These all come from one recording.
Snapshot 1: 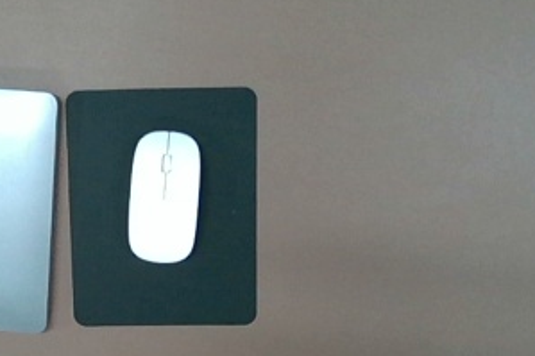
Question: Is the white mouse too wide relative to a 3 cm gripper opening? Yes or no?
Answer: yes

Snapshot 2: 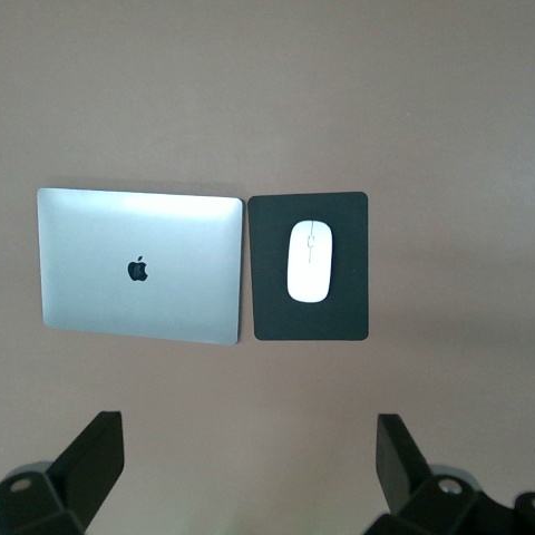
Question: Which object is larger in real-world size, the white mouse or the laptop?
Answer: the laptop

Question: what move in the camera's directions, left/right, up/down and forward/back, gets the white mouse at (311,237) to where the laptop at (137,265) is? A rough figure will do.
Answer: left 25 cm, down 4 cm, forward 4 cm

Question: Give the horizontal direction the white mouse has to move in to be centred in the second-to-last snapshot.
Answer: right

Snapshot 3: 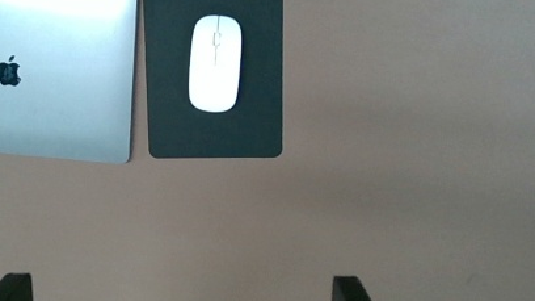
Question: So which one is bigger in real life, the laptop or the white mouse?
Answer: the laptop

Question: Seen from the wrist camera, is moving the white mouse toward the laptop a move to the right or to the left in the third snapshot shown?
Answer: left

